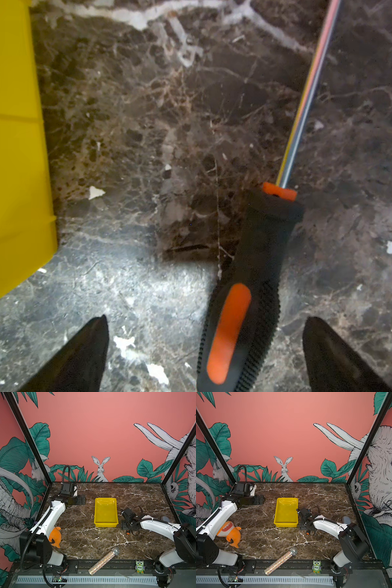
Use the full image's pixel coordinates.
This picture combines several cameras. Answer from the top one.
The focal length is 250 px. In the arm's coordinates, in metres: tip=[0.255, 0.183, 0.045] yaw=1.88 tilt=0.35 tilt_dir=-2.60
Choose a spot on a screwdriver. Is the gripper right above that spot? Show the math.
Screwdriver: pixel (251, 285)
Going straight down, the gripper lands at: (206, 283)
Gap right in the picture: about 0.019 m
Gap up in the picture: about 0.012 m
Picture right, in the arm's axes = (cos(yaw), sin(yaw)) = (cos(1.88), sin(1.88)) = (-0.304, 0.953)
Picture up, in the arm's axes = (-sin(yaw), cos(yaw)) = (-0.953, -0.304)
Move = gap right * picture right + gap up * picture up = 0.019 * (-0.304, 0.953) + 0.012 * (-0.953, -0.304) = (-0.017, 0.014) m
Target = tip + move = (0.255, 0.183) + (-0.017, 0.014) = (0.238, 0.197) m
Distance to move = sqrt((-0.017)^2 + 0.014^2) = 0.022 m
Lined up (within 0.02 m)? 0.022 >= 0.02, so no
